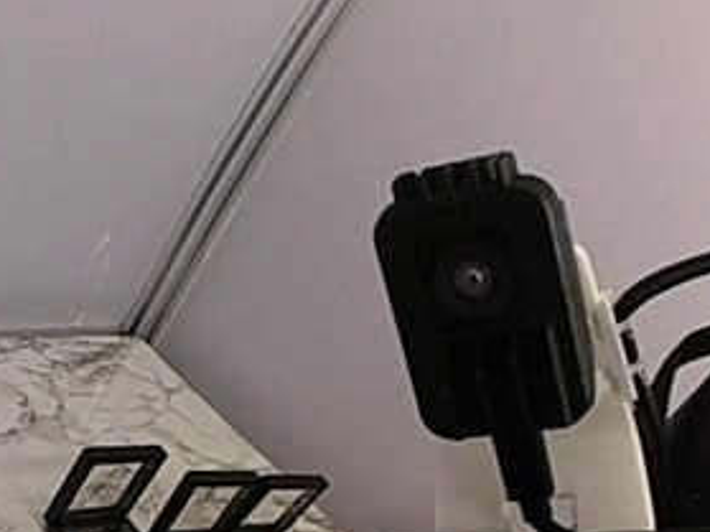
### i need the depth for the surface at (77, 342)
79.7cm.

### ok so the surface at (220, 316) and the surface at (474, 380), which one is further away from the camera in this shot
The surface at (220, 316).

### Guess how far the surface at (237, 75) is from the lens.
82.5cm.

